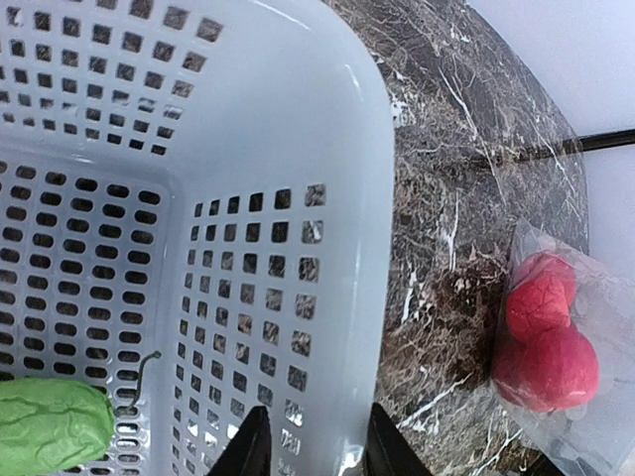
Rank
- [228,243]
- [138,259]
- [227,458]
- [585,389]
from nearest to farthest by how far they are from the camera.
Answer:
[227,458], [228,243], [138,259], [585,389]

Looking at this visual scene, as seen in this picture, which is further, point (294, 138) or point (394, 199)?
point (394, 199)

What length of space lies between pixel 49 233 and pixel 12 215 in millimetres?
21

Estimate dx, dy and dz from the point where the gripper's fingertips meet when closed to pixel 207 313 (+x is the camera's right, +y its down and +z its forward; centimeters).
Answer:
(-4.0, -2.7, 2.7)

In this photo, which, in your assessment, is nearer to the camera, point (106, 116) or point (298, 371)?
point (298, 371)

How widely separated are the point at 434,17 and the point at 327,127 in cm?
31.7

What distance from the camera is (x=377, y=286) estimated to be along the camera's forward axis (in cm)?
7.6

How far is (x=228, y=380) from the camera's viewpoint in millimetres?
105

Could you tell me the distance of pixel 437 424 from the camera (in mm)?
267

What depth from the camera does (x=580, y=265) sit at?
281mm

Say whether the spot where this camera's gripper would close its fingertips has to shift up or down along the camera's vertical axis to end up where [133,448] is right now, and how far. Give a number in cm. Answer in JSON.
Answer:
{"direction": "down", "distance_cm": 5.0}

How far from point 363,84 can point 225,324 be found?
8.5 centimetres

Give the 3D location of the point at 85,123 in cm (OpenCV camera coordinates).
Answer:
(-9.2, -4.8, 11.4)

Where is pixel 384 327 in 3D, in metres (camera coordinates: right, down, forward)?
(0.053, 0.062, 0.231)

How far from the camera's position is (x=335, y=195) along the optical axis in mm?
82

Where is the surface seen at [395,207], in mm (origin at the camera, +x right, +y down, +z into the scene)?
(62, -23, 241)

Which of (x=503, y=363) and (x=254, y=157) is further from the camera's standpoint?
(x=503, y=363)

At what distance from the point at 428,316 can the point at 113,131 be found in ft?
0.814

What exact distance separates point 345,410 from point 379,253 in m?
0.038

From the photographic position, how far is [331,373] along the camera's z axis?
0.074 meters

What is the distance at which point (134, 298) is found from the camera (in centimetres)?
14.2

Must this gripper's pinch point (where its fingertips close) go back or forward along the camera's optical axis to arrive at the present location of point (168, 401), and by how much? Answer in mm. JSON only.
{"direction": "forward", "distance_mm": 44}

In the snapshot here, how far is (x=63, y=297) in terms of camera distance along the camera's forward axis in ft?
0.405

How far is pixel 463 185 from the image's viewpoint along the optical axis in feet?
0.957

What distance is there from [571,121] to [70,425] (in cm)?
95.0

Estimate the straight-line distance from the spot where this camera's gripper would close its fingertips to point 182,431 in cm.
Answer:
7.5

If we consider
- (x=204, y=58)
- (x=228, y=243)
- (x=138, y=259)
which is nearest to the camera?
(x=204, y=58)
